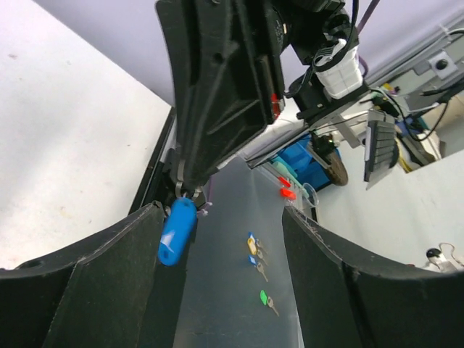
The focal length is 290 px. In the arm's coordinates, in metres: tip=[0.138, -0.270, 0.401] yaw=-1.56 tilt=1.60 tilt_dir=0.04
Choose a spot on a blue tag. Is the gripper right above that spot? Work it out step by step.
Blue tag: pixel (179, 225)
Where the gripper would land: (19, 334)
Offset right in the picture ≈ 0.001 m
Offset up in the picture ≈ 0.010 m
Picture right, in the arm's axes = (cos(yaw), sin(yaw)) = (cos(-1.56), sin(-1.56)) = (0.011, -1.000)
Picture up, in the arm's axes = (-sin(yaw), cos(yaw)) = (1.000, 0.011)
Move = offset right × picture right + offset up × picture up = 0.001 × (0.011, -1.000) + 0.010 × (1.000, 0.011) = (0.010, -0.001) m
Goal = tip + move = (0.138, -0.270) + (0.010, -0.001) = (0.148, -0.271) m
Distance to move = √(0.010² + (-0.001)²) = 0.010 m
Lined up (within 0.02 m)? 0.010 < 0.02, so yes
